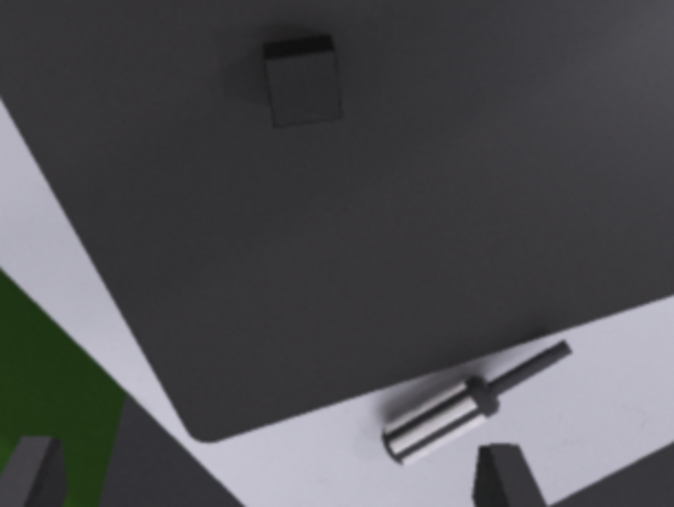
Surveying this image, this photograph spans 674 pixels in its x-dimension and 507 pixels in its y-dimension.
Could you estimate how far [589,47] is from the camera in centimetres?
39.7

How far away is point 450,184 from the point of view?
1.399ft

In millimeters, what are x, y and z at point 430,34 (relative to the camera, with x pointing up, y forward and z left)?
(106, 387, -45)

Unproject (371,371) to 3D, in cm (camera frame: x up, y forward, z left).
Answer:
(-6.9, 48.0, -2.0)

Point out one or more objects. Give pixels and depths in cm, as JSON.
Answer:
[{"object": "screwdriver", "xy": [459, 408], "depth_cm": 46.8}]

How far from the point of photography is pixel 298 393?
0.484 meters

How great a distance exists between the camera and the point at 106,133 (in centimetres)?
39.8

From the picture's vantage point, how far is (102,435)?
3.214 ft

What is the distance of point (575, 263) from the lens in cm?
45.6

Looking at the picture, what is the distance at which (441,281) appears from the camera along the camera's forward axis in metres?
0.454

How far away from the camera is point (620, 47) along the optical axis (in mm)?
398
